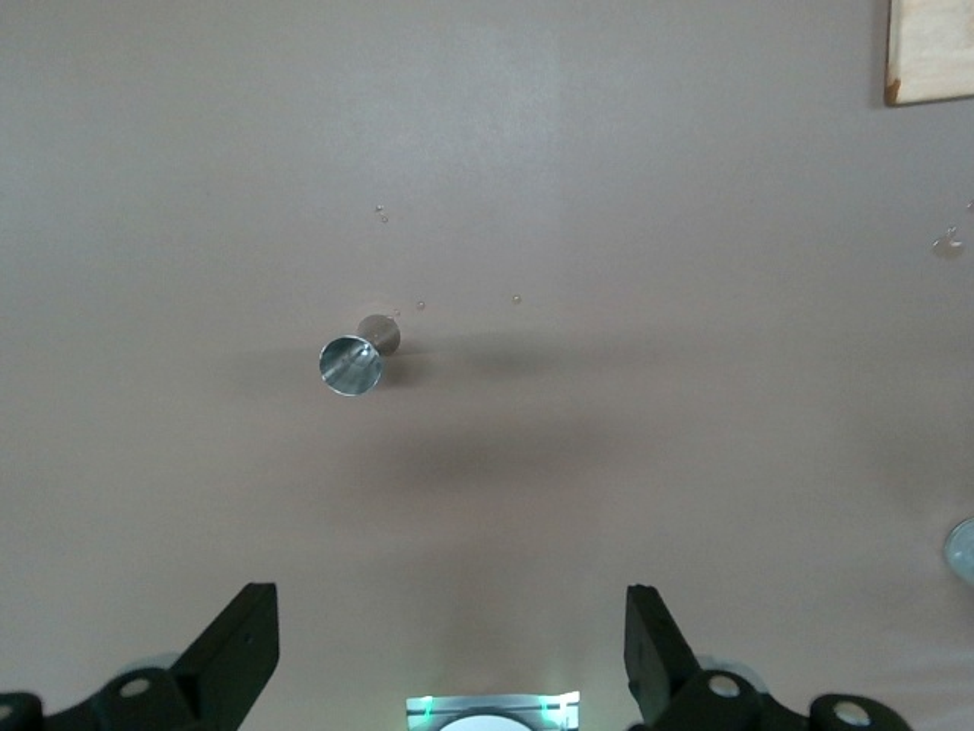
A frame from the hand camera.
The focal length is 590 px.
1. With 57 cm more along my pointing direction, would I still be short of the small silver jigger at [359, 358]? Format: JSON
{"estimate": false}
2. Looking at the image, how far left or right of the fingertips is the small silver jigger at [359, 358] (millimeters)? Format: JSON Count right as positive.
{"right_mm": -94}
